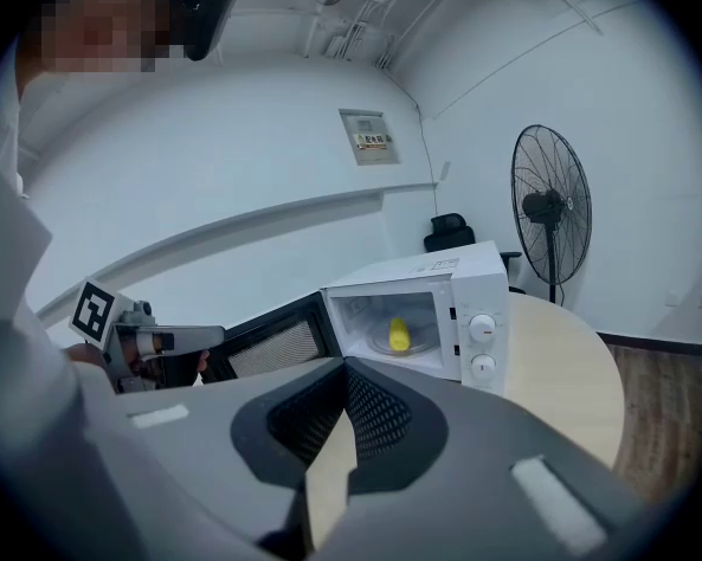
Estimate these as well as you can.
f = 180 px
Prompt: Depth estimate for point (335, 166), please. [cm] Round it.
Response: Somewhere near 113 cm.

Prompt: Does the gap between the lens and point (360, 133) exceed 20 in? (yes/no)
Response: yes

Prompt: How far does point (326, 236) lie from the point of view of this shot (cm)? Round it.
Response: Its depth is about 129 cm.

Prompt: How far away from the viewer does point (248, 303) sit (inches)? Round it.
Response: It's roughly 44 in from the lens.

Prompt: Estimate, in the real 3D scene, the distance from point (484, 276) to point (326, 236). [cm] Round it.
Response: My estimate is 118 cm.

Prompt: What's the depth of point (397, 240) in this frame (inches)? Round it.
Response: Close to 57 in.

